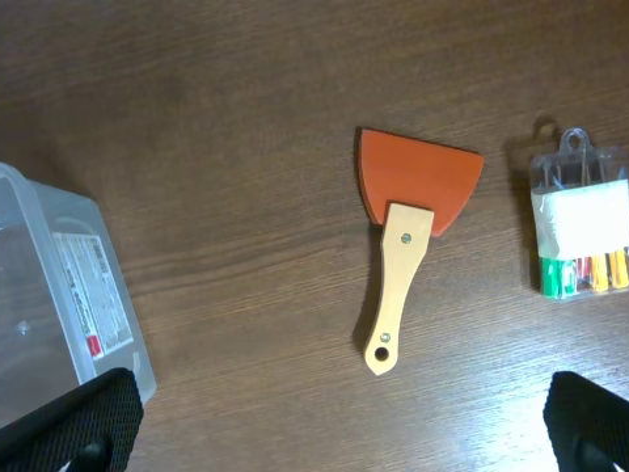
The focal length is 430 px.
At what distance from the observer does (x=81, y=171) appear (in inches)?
13.63

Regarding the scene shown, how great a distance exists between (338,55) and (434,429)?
12.09 inches

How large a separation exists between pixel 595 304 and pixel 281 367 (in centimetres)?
25.6

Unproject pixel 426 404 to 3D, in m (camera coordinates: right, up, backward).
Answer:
(0.089, -0.133, -0.332)

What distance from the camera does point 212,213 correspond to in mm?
341

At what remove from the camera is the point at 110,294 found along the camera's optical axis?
31.3 centimetres

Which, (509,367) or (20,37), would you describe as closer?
(509,367)

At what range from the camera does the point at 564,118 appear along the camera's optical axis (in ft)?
1.084

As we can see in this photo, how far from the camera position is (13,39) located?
1.150 ft

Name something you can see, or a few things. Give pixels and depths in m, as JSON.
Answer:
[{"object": "scraper", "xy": [404, 256], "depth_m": 0.318}]

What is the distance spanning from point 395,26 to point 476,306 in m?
0.233

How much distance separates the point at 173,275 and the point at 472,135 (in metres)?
0.262

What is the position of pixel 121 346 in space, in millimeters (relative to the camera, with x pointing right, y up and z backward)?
(-133, -76, -300)

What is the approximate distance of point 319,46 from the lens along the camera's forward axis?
34.0cm

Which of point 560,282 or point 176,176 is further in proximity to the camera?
point 176,176

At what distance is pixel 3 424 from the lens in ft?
1.135

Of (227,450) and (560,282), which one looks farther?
(227,450)

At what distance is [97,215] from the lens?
0.339 m
